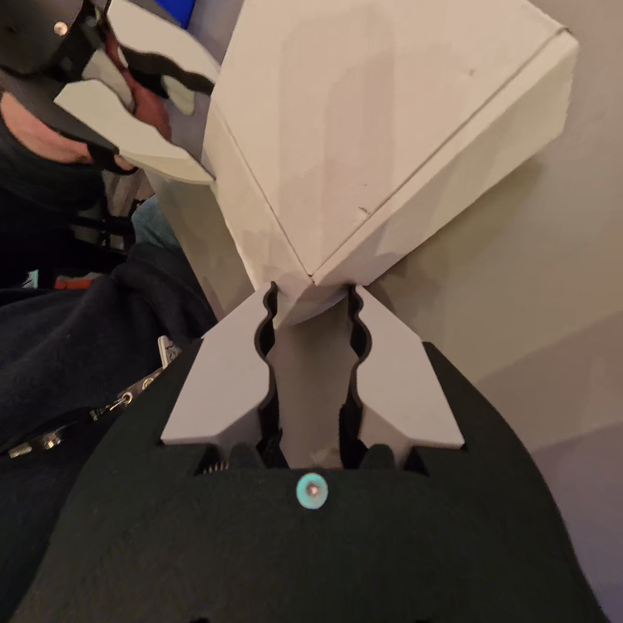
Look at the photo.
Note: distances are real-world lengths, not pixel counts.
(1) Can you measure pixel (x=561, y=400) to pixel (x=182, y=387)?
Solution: Close to 0.152 metres.
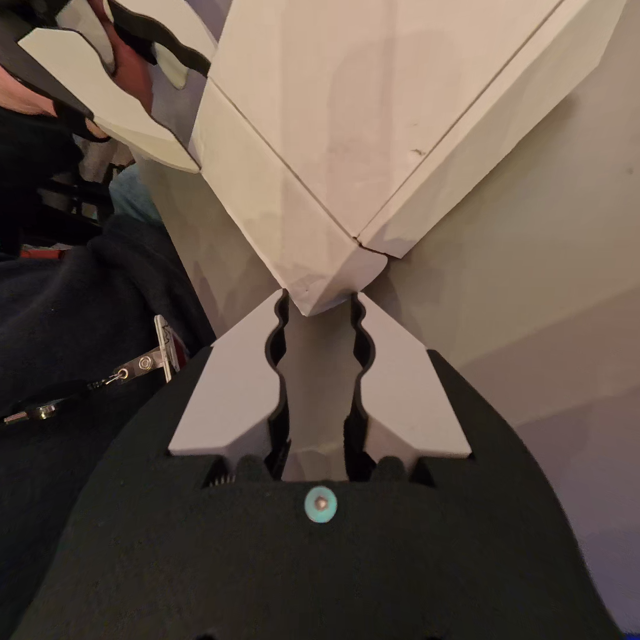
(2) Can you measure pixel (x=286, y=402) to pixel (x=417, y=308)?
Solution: Close to 0.107 metres.
